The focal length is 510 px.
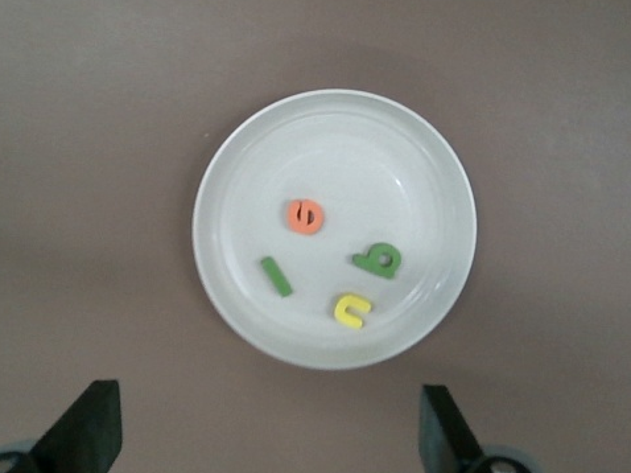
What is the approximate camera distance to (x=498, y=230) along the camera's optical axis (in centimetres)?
38.6

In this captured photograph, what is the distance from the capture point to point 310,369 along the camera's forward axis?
1.316 ft

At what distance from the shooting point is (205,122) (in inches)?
14.38

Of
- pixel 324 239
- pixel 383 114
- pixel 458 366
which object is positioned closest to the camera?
pixel 383 114

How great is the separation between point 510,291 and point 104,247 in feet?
1.012

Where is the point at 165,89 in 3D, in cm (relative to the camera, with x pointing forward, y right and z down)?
(36.0, -10.8, -10.6)

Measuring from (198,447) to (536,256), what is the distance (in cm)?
30.2

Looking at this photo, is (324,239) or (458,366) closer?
(324,239)

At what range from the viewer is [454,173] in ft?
1.163

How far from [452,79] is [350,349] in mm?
211

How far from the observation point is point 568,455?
0.417 m

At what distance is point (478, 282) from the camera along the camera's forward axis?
1.290 ft

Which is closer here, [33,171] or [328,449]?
[33,171]

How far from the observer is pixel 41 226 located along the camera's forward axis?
375 mm

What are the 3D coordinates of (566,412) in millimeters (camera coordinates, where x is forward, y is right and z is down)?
(411, 198, 139)

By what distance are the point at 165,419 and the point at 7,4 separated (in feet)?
1.077

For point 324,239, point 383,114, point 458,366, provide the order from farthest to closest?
1. point 458,366
2. point 324,239
3. point 383,114

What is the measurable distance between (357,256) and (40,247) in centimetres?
23.6

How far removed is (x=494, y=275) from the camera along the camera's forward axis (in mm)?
392

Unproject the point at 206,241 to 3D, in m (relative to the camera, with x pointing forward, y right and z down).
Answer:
(0.360, -0.077, 0.003)

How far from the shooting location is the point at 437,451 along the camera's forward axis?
0.130m

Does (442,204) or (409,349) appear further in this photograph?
(409,349)

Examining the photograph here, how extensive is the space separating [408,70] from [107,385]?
300 millimetres
